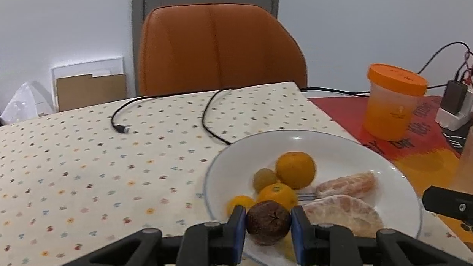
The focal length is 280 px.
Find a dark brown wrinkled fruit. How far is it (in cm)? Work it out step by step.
Pixel: (267, 220)
Edge pixels: (251, 235), (285, 208)
Apparent size = sqrt((285 - 251)**2 + (235 - 208)**2) = 43 px
Physical size ~ 2.2 cm
Depth = focal length * physical size / apparent size = 280 * 2.2 / 43 = 14.3 cm
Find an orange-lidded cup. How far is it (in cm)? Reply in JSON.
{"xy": [396, 89], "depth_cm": 38.7}
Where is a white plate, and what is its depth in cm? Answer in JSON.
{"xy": [337, 156], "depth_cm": 33.1}
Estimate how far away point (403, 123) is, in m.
0.424
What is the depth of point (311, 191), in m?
0.300
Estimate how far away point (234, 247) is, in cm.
9.8
